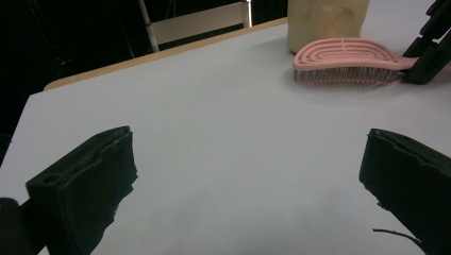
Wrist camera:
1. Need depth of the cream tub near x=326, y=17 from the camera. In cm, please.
Maybe 28cm.
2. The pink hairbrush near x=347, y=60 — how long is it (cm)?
Looks like 13cm.
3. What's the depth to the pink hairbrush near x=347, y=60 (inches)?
The depth is 10in.
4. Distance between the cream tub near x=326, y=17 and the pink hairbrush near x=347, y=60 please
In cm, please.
roughly 7cm
